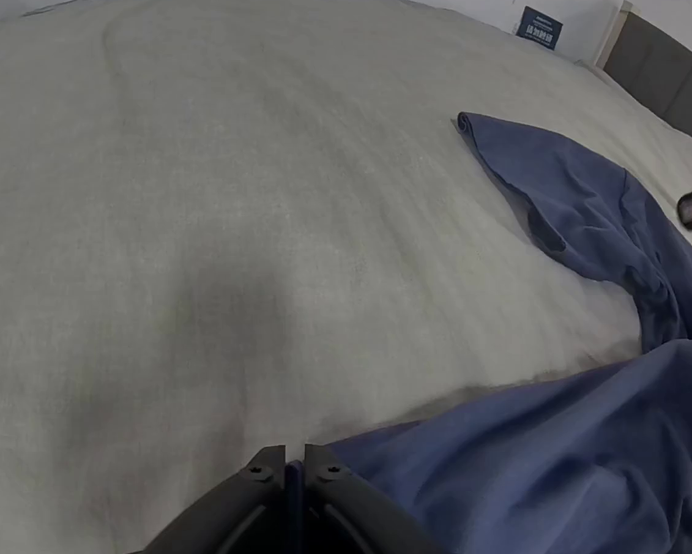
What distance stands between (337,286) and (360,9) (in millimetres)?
616

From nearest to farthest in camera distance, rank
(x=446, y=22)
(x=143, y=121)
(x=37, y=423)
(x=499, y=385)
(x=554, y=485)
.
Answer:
(x=37, y=423) → (x=554, y=485) → (x=499, y=385) → (x=143, y=121) → (x=446, y=22)

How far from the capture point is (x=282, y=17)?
1.301 ft

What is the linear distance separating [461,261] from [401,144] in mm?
101

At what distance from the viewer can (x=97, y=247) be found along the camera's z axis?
140 millimetres

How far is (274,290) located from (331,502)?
97mm

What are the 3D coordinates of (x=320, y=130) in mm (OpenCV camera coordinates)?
(-15, -99, 224)

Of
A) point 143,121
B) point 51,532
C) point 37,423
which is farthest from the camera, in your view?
point 143,121

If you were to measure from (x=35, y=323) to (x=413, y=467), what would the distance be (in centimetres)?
17.0

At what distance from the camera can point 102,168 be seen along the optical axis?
0.551 ft

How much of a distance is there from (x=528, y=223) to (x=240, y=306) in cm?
19.7

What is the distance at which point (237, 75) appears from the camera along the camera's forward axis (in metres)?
0.254

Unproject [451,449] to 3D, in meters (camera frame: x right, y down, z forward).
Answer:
(0.042, 0.064, 0.120)

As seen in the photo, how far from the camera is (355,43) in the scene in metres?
0.363

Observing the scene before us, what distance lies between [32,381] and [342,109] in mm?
260

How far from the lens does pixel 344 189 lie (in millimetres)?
195

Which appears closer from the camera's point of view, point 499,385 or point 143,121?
point 499,385

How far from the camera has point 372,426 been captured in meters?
0.127

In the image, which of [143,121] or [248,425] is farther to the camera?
[143,121]

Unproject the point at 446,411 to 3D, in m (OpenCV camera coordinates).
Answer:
(0.042, 0.053, 0.132)

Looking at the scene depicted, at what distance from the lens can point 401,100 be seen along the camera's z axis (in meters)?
0.280

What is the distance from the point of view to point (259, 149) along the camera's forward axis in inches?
7.89
